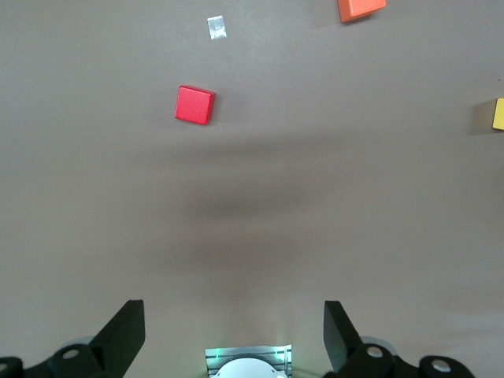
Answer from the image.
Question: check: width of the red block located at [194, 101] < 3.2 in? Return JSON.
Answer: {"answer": true}

